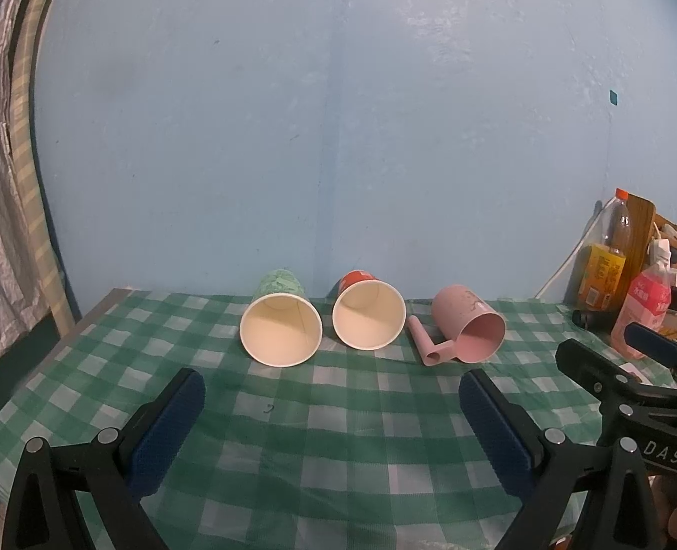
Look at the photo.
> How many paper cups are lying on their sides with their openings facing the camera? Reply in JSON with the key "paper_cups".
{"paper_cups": 2}
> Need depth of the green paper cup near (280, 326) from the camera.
372 millimeters
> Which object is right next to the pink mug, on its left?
The red paper cup is just to the left of the pink mug.
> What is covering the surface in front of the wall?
A green and white checked cloth
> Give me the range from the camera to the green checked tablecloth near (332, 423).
257 millimeters
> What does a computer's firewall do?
Filters network traffic to block unwanted connections
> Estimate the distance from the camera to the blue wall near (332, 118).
379 millimeters
